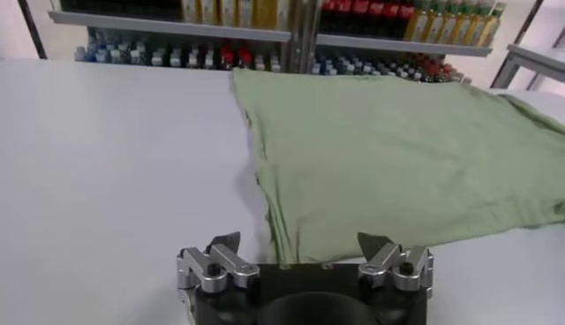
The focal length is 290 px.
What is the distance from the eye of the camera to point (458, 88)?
0.629m

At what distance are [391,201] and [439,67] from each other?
4.714 feet

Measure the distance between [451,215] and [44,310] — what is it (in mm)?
367

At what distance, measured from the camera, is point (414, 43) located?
1.290 metres

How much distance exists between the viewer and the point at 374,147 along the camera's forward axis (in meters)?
0.407

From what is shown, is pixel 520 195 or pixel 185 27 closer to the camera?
pixel 520 195

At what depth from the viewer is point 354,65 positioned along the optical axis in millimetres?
1345

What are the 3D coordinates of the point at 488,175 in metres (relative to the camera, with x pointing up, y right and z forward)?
(-0.011, 0.275, 0.385)

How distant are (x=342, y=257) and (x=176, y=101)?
341 millimetres

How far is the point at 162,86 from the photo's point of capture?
479mm

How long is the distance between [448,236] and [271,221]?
17.8 centimetres

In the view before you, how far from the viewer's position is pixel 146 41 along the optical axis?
1316mm

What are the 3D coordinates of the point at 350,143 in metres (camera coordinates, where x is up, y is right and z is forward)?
(0.033, 0.094, 0.408)

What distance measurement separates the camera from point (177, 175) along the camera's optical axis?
1.042 ft

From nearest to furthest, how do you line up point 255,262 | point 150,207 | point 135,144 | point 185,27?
point 255,262, point 150,207, point 135,144, point 185,27

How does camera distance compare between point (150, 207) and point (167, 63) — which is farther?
point (167, 63)

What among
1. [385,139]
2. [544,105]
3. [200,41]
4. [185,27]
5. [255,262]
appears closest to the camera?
[255,262]

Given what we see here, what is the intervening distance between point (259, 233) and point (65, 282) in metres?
0.151

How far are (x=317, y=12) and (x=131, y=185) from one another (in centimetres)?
104.6

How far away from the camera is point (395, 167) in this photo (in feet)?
1.224

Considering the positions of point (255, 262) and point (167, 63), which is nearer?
point (255, 262)

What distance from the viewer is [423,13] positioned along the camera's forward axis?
1.242 meters

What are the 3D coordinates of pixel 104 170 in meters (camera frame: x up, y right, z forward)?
(-0.003, -0.191, 0.311)
